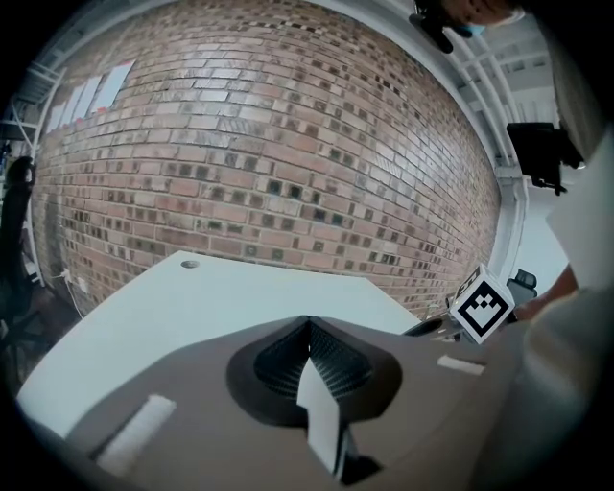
Prompt: How far from the camera would you say the surface at x=386, y=160 is? Tell me briefly.
Response: About 0.549 m from the camera.

Prompt: What is the distance between the camera and the surface at x=242, y=229? Tell me briefly.
Response: Roughly 0.487 m from the viewpoint.

Prompt: 2 m — is the surface at x=362, y=267 closer than that to the camera? Return a boolean.
Response: True

Prompt: Could you estimate how far the surface at x=284, y=215 is from the camera? Answer in a sentence.
Response: I'd say 0.511 m.

Prompt: From this vantage point, how far off is the surface at x=308, y=153? Answer in a sentence.
Response: It's about 0.473 m away.

Prompt: Depth reading at the surface at x=365, y=315? Tell me briefly.
Response: 0.362 m, roughly.

